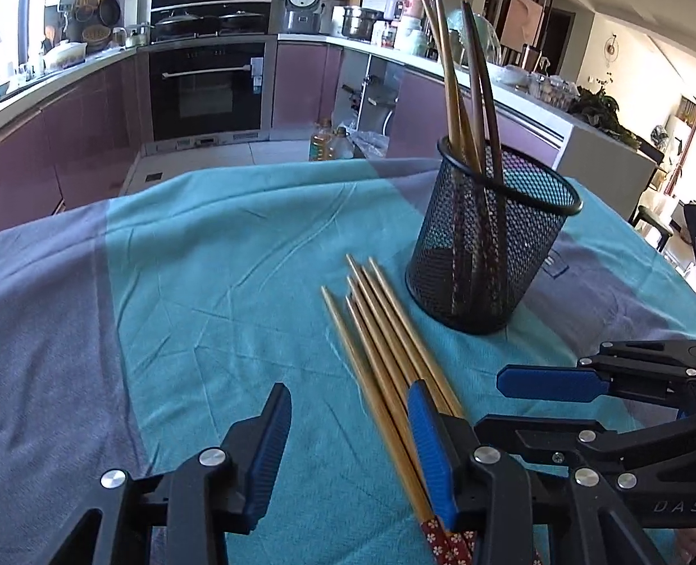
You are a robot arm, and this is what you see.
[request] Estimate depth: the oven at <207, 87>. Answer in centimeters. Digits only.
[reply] 183.4
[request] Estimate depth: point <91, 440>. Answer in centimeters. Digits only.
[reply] 11.6
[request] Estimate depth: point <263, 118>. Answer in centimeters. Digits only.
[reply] 212.1
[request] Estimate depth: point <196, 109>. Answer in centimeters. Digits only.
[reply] 191.3
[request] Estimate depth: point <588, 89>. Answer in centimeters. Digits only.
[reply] 310.9
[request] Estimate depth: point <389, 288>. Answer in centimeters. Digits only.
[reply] 21.9
